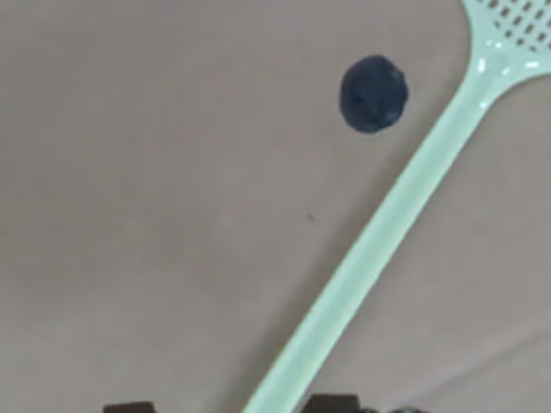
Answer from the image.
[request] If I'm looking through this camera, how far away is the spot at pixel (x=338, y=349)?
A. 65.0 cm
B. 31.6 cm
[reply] B.
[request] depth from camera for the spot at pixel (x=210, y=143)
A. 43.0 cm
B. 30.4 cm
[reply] B.
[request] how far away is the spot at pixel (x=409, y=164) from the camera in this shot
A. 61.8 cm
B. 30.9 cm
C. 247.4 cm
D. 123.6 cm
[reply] B.
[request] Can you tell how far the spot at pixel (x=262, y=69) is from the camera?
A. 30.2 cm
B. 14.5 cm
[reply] A.
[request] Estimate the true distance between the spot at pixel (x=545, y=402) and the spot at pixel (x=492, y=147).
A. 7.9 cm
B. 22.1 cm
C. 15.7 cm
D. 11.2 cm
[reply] A.
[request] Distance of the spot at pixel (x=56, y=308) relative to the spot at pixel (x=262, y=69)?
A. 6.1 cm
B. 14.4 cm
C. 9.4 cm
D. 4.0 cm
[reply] C.
